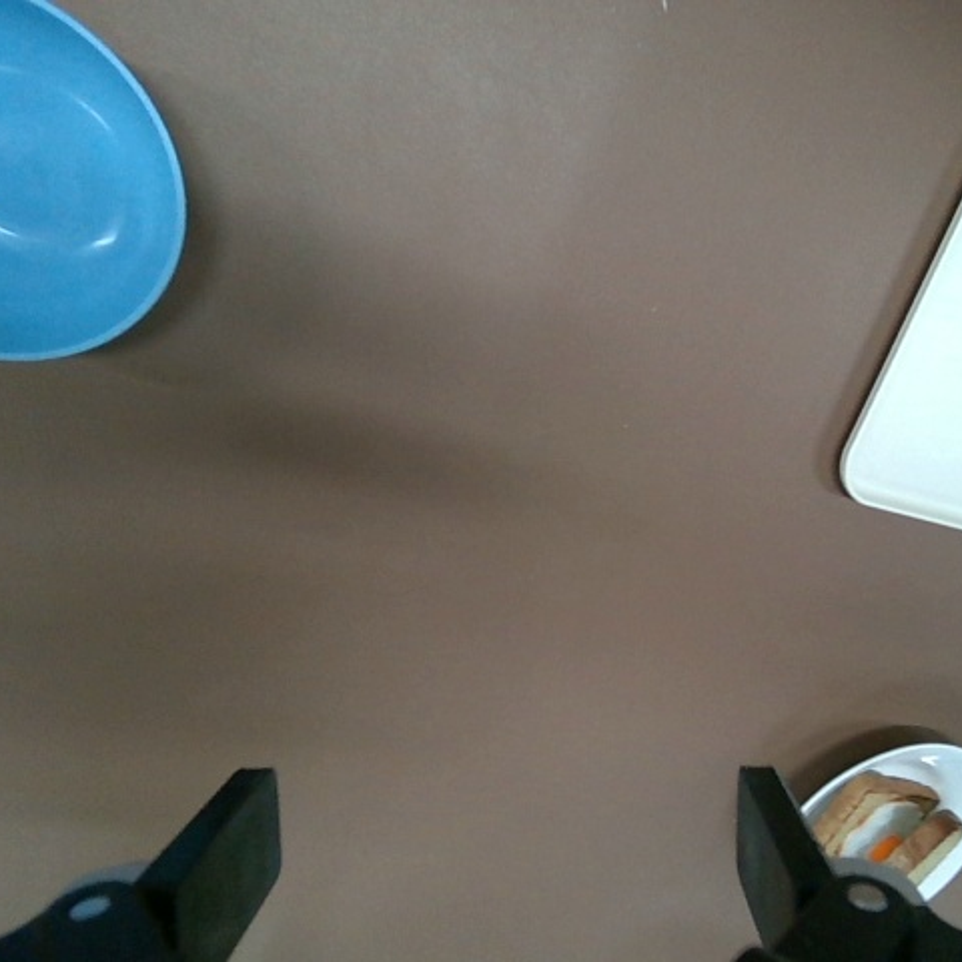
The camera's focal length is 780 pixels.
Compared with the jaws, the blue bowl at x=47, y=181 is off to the left.
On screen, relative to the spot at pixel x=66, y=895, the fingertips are higher.
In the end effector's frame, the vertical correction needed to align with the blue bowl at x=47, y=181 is 7 inches up.
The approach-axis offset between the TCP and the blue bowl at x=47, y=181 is 7 inches.
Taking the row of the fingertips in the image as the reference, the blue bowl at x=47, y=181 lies above it.
